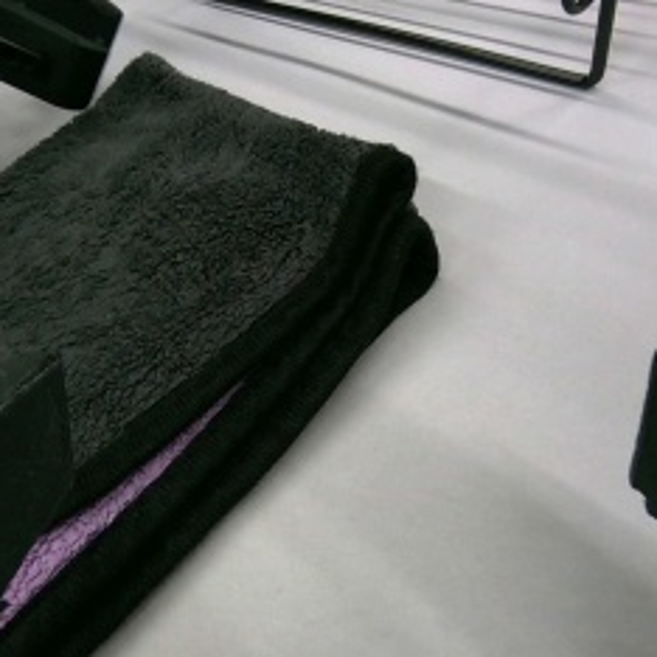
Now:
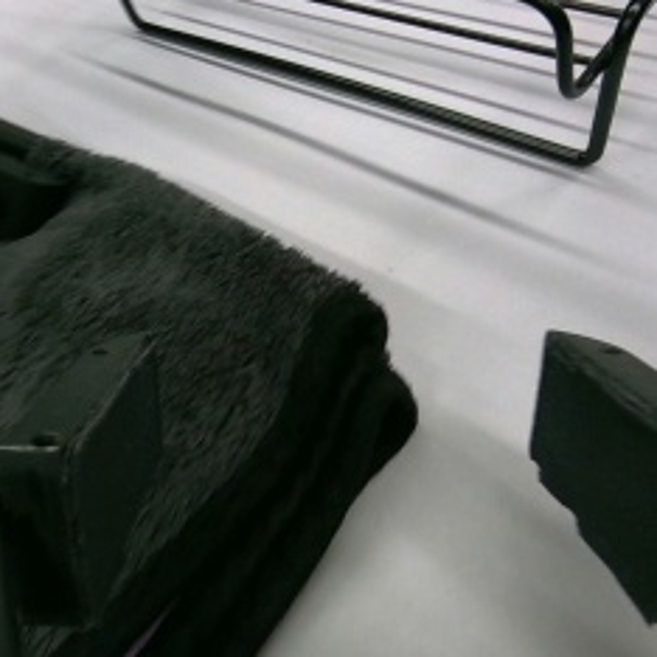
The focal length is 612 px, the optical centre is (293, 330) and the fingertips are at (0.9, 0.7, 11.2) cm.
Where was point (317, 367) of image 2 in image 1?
[358, 213]
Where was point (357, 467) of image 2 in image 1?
[393, 284]
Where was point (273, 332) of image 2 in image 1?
[323, 193]
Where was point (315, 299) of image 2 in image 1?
[360, 156]
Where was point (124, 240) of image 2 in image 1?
[200, 138]
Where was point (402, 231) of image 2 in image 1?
[431, 141]
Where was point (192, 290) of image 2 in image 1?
[256, 174]
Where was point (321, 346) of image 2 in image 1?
[363, 190]
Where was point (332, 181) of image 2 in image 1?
[371, 105]
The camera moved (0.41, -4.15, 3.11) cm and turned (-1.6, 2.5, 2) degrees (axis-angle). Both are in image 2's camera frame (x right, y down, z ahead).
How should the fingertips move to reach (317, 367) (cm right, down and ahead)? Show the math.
Match in image 1: (358, 213)
Lens distortion: small
With the camera's turn undone = (358, 213) rotated by (1.6, -2.5, -2) degrees = (327, 194)
Disparity in y = 194 - 367 = -173 px
Pixels from centre = 194 - 330 = -136 px
Depth = (focal length * move down - pixels from centre * move ahead) / disparity = (612 * (-4.15) - (-136) * 3.11) / (-173) = (-2539.8 - (-422.96)) / (-173) = -2116.84 / (-173) = 12.2 cm
Right of the camera = (x - centre x) * depth / focal length = (317 - 293) * 12.2 / 612 = 0.5 cm
Down from the camera = (y - centre y) * depth / focal length = (367 - 330) * 12.2 / 612 = 0.7 cm
Offset = (right, down, depth) - fingertips = (0.5, 0.7, 12.2) - (0.9, 0.7, 11.2) = (-0.4, 0.0, 1.0) cm
Between the fingers? maybe
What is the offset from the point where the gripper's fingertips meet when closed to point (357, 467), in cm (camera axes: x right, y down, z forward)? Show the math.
Match in image 1: (393, 284)
Lens distortion: small
With the camera's turn undone = (393, 284) rotated by (1.6, -2.5, -2) degrees = (364, 264)
Disparity in y = 264 - 467 = -203 px
Pixels from centre = 264 - 330 = -66 px
Depth = (focal length * move down - pixels from centre * move ahead) / disparity = (612 * (-4.15) - (-66) * 3.11) / (-203) = (-2539.8 - (-205.26)) / (-203) = -2334.54 / (-203) = 11.5 cm
Right of the camera = (x - centre x) * depth / focal length = (357 - 293) * 11.5 / 612 = 1.2 cm
Down from the camera = (y - centre y) * depth / focal length = (467 - 330) * 11.5 / 612 = 2.6 cm
Offset = (right, down, depth) - fingertips = (1.2, 2.6, 11.5) - (0.9, 0.7, 11.2) = (0.3, 1.9, 0.3) cm
Between the fingers? no
